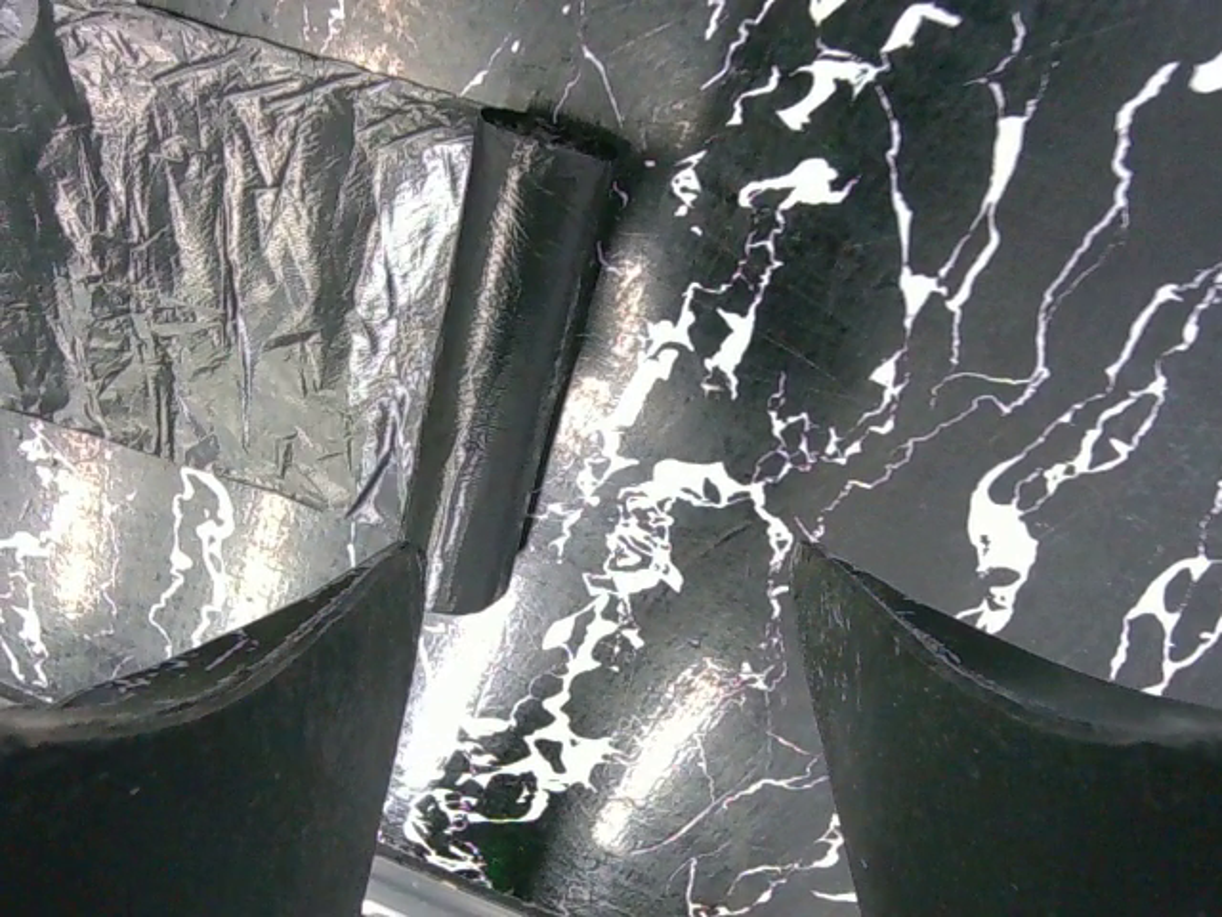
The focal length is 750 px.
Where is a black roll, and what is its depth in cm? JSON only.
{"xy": [503, 402], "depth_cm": 19.2}
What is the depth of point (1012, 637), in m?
0.207
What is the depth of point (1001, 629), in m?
0.206
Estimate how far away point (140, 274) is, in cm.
19.4
